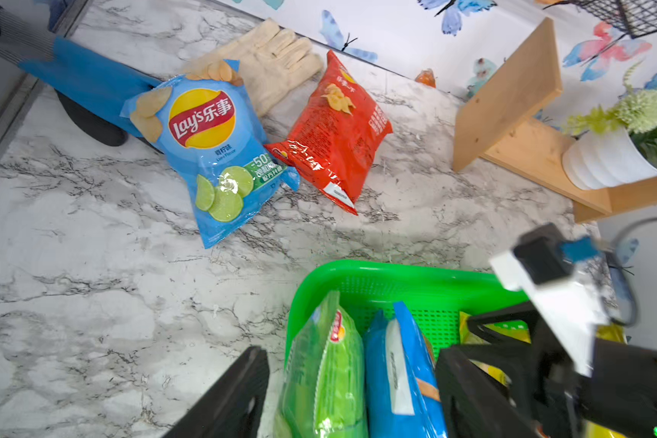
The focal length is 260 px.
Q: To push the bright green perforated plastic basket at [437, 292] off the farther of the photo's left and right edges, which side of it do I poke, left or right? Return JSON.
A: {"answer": "right"}
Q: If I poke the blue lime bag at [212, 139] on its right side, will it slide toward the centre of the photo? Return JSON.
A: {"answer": "no"}
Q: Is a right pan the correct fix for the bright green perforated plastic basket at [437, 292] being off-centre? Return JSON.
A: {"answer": "yes"}
